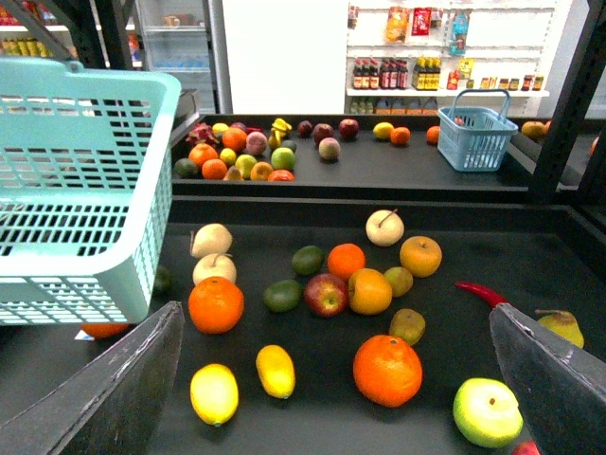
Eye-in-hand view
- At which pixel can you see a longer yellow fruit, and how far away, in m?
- column 276, row 370, 0.562 m
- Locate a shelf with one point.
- column 445, row 318
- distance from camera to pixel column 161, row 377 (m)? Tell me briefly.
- Close to 0.088 m.
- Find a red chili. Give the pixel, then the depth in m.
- column 481, row 292, 0.758 m
